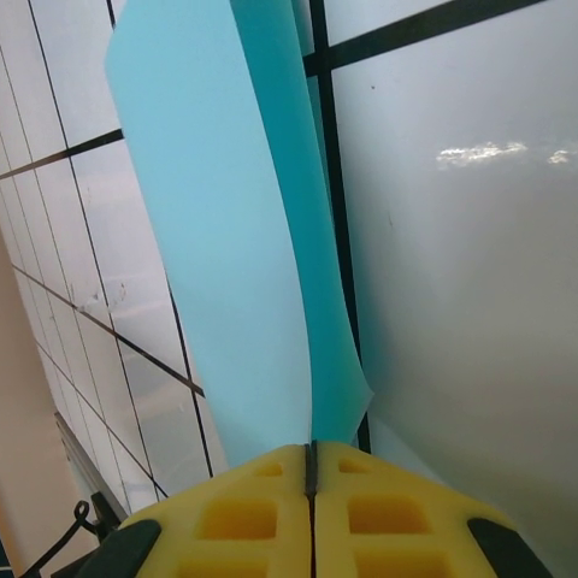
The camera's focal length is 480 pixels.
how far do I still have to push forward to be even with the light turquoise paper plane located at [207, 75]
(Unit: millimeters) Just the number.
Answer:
48
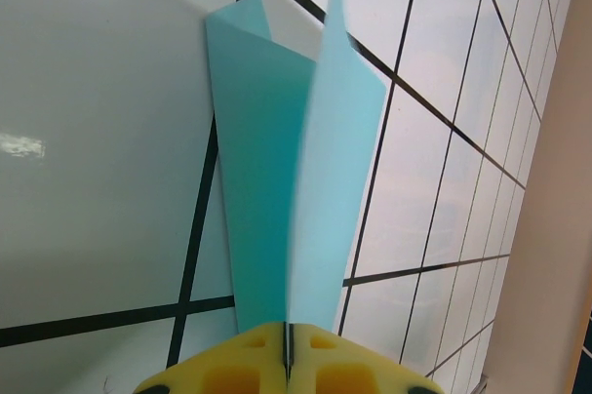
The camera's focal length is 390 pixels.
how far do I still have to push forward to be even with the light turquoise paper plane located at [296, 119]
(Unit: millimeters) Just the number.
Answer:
61
